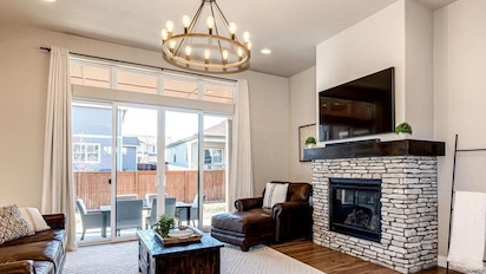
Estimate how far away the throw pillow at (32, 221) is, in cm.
368.4
